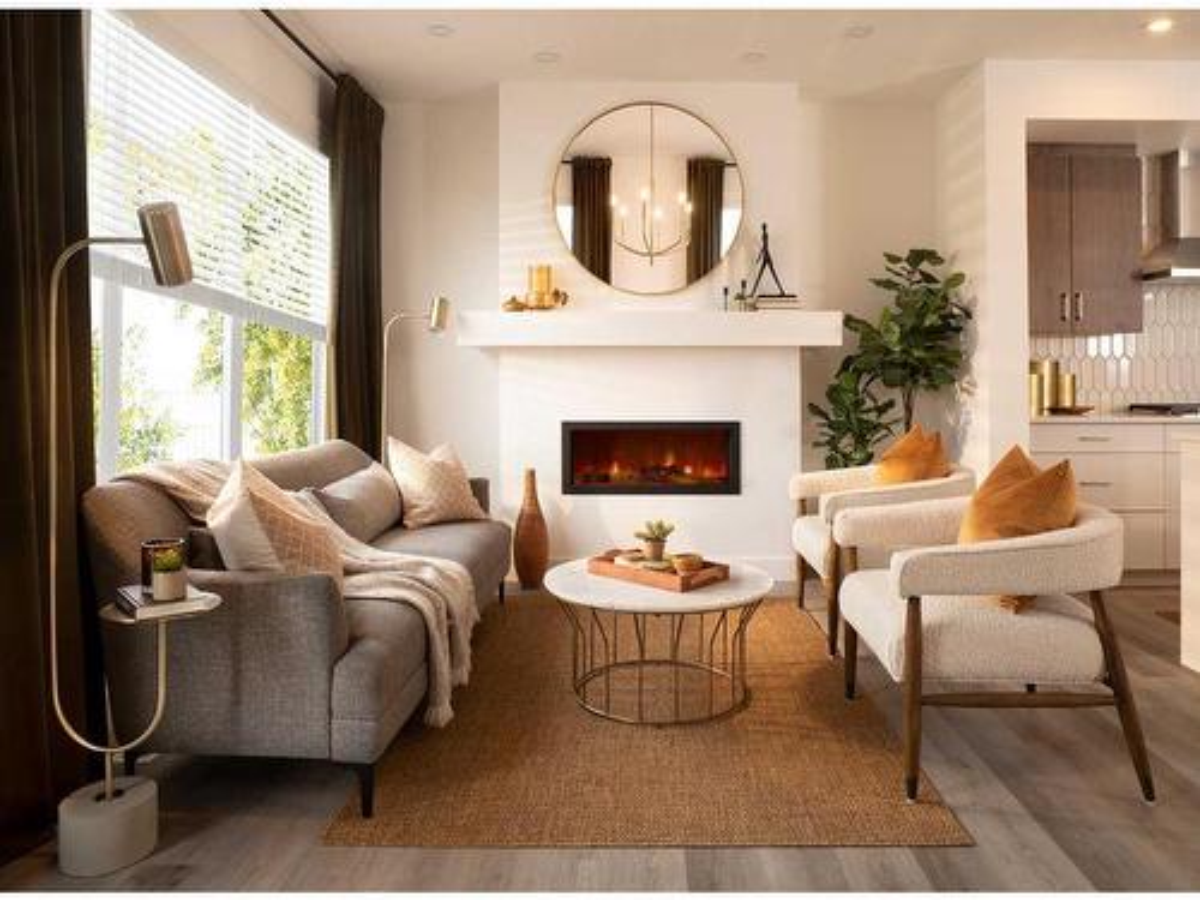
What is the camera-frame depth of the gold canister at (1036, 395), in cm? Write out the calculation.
Edges: (1035, 373), (1038, 417)
True size parallel to the image plane: about 26.5 cm
Apparent size = sqrt((1038 - 1035)^2 + (417 - 373)^2) = 44 px
Focal length: about 880 px
Depth = focal length * true size / apparent size = 880 * 26.5 / 44 = 530.0 cm
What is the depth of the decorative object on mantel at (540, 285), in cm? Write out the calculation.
Edges: (503, 301), (569, 301)
True size parallel to the image plane: about 36.9 cm
Apparent size = 569 - 503 = 66 px
Depth = focal length * true size / apparent size = 880 * 36.9 / 66 = 492.0 cm
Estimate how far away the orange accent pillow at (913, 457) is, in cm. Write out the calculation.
Edges: (876, 462), (950, 462)
True size parallel to the image plane: about 31.5 cm
Apparent size = 950 - 876 = 74 px
Depth = focal length * true size / apparent size = 880 * 31.5 / 74 = 374.6 cm
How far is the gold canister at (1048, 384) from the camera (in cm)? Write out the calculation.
Edges: (1049, 358), (1049, 409)
True size parallel to the image plane: about 30.7 cm
Apparent size = 409 - 358 = 51 px
Depth = focal length * true size / apparent size = 880 * 30.7 / 51 = 529.7 cm
